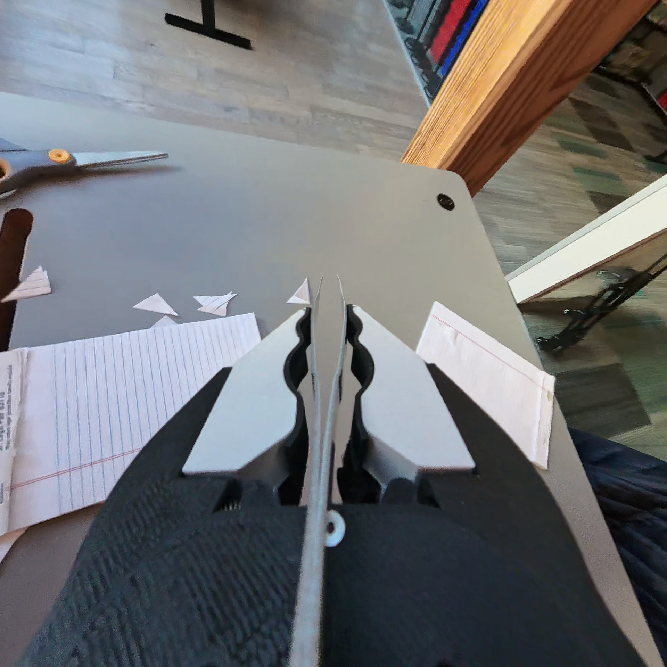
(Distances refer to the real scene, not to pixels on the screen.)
distance the spot at pixel (566,165) to the spot at pixel (371,536):
4.37m
the spot at pixel (566,165) vs the spot at pixel (434,198) nearer:
the spot at pixel (434,198)
the spot at pixel (52,2) depth (from camera):
1.67m
estimated depth of the spot at pixel (227,33):
2.01m
true distance the spot at pixel (537,73) to the spot at pixel (52,2):
2.79m
direct distance the spot at pixel (227,33)–the spot at pixel (219,91):
0.60m
the spot at pixel (537,73) camera range:
0.51m
